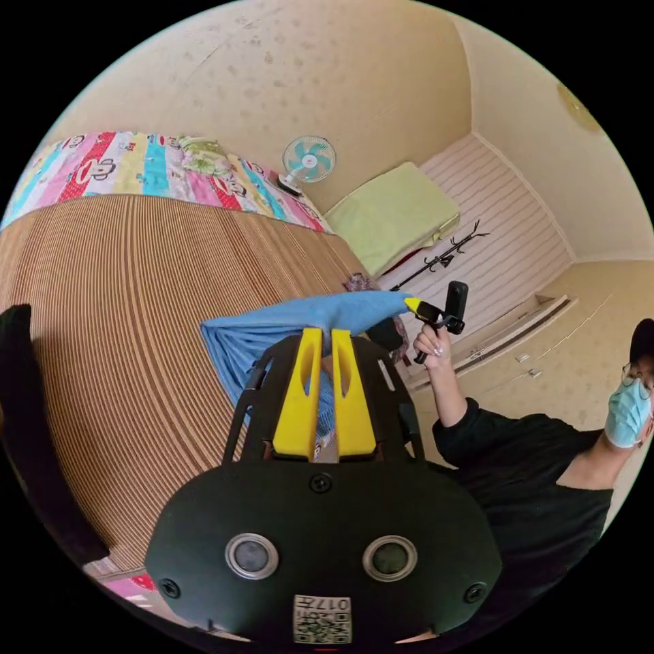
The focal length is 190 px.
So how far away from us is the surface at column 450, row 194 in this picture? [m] 1.595
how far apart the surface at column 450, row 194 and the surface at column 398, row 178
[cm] 64.4
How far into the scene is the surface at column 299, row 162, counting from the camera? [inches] 39.0
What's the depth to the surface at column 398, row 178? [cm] 161.1
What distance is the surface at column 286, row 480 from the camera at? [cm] 4.6
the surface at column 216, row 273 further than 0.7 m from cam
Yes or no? no
